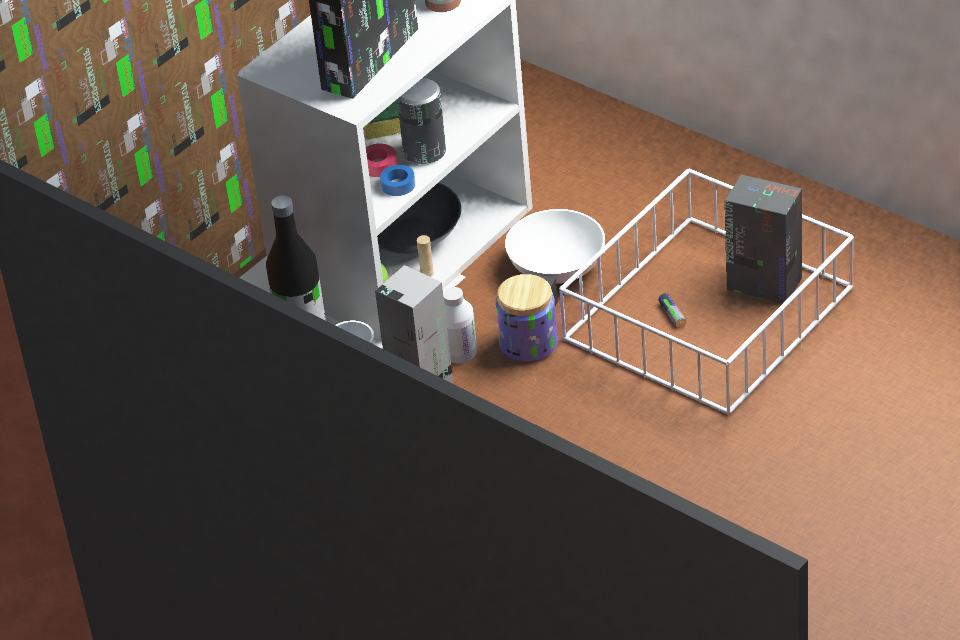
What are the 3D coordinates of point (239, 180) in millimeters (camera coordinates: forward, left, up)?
(4960, 422, 245)

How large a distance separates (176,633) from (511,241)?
801 mm

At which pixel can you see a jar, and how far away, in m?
(526, 318), 4.215 m

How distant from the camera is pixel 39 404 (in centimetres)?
421.9

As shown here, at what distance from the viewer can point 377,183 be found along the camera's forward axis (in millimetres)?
4279

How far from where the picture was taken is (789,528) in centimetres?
397.6

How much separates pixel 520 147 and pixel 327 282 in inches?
15.21

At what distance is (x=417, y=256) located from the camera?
4.461m

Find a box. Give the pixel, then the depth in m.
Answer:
[763,238], 4.262 m

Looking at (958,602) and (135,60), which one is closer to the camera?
(958,602)

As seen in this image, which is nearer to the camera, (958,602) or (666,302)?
(958,602)

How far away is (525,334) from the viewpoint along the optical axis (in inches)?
166.64

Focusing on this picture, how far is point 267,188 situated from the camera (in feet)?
14.075

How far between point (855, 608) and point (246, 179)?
5.207 ft

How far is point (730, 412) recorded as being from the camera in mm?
4152

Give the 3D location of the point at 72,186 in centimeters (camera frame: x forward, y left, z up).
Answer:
(460.8, 66.5, 21.8)

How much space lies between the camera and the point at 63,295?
3.976 m

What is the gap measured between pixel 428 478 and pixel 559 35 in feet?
4.366
